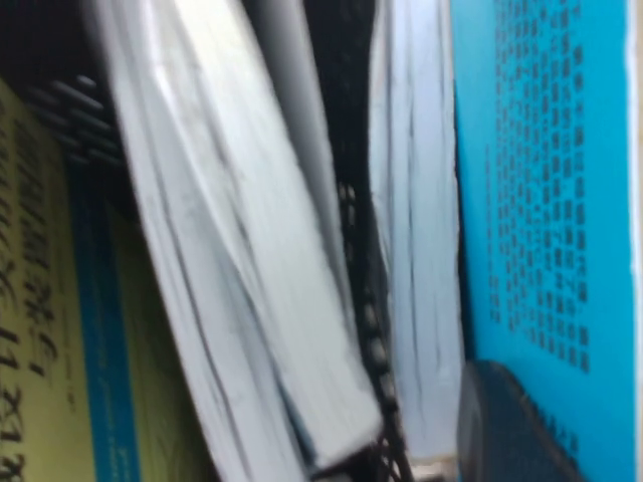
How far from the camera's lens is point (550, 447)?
0.257ft

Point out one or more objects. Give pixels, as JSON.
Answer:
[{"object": "yellow book", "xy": [39, 302]}]

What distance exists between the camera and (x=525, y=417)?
87mm
